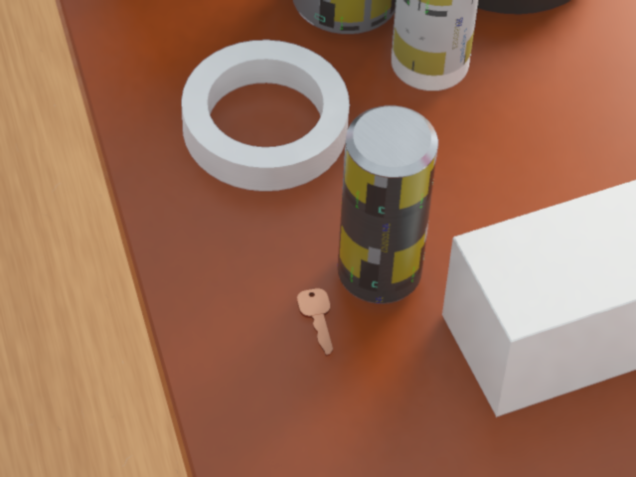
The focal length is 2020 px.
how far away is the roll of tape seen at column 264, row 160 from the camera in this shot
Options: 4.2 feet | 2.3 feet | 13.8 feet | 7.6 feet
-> 4.2 feet
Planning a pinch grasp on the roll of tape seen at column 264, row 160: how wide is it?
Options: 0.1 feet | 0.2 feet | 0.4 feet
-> 0.4 feet
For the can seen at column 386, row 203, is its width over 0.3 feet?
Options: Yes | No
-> No
